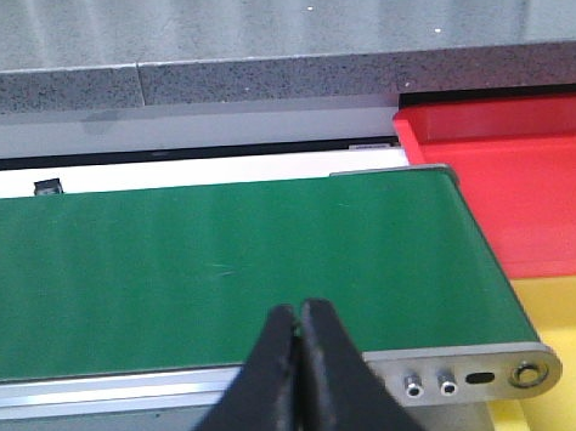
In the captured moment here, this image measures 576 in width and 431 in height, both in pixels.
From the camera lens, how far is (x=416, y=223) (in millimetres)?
318

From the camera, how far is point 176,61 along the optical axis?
49.9 centimetres

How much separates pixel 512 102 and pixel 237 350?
0.379m

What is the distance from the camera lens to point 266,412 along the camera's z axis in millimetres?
77

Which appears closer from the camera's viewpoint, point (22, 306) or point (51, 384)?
point (51, 384)

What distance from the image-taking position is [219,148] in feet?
1.842

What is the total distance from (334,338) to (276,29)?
1.649ft

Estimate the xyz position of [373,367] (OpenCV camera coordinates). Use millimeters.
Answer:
(34, 60, 241)

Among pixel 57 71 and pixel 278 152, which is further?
pixel 278 152

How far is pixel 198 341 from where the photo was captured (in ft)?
0.844

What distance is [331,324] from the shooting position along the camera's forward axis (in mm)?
103

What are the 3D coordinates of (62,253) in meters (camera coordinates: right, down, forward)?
(-0.118, 0.020, 0.318)

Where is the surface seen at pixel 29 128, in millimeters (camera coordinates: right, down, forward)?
(-232, -79, 542)

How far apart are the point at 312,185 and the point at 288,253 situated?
6.7cm

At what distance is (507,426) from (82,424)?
0.586 feet

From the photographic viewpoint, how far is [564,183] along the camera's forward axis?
472mm

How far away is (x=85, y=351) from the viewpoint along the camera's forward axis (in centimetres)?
25.7

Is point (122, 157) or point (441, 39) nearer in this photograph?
point (441, 39)

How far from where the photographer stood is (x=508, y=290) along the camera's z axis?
0.892 ft

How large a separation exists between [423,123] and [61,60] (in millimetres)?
323

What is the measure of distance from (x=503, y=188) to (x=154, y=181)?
0.958ft

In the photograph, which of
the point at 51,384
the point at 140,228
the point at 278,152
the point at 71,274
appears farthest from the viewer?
the point at 278,152

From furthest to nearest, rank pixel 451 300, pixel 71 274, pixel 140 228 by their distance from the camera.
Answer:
pixel 140 228
pixel 71 274
pixel 451 300
